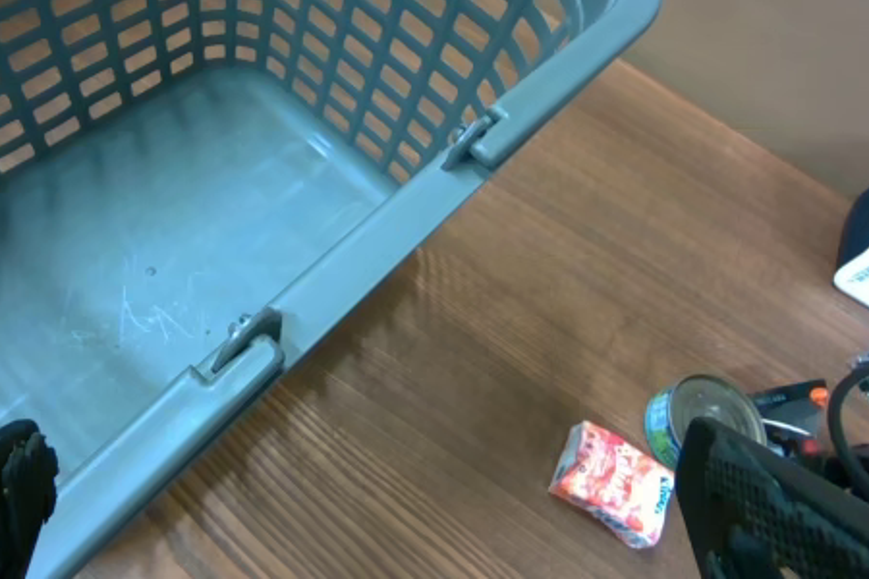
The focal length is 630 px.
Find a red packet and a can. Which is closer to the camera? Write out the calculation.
Red packet: pixel (611, 481), depth ≈ 40.7 cm
Can: pixel (701, 396), depth ≈ 45.0 cm
Depths: 40.7 < 45.0
Answer: red packet
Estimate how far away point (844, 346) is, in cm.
53.8
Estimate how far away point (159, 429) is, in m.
0.143
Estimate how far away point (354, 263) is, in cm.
17.9
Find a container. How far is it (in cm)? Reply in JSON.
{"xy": [136, 103], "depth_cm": 47.3}
